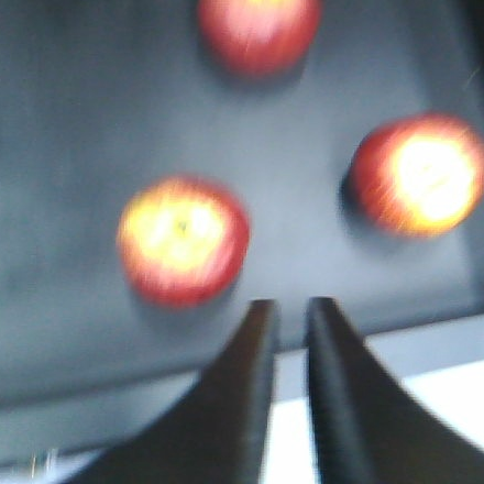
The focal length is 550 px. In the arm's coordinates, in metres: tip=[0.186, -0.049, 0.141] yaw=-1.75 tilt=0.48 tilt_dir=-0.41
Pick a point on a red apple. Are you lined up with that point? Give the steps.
Red apple: at (185, 228)
Going straight down, the gripper lands at: (242, 286)
Offset right in the image ≈ -0.033 m
Offset up in the image ≈ 0.033 m
Image right, in the arm's axes = (cos(yaw), sin(yaw)) = (cos(-1.75), sin(-1.75)) = (-0.178, -0.984)
Image up, in the arm's axes = (-sin(yaw), cos(yaw)) = (0.984, -0.178)
Move = offset right × image right + offset up × image up = -0.033 × (-0.178, -0.984) + 0.033 × (0.984, -0.178) = (0.038, 0.027) m
New position = tip + move = (0.186, -0.049) + (0.038, 0.027) = (0.224, -0.022) m
Length of the move = √(0.038² + 0.027²) = 0.047 m
Lined up (within 0.02 m)? 0.047 ≥ 0.02, so no
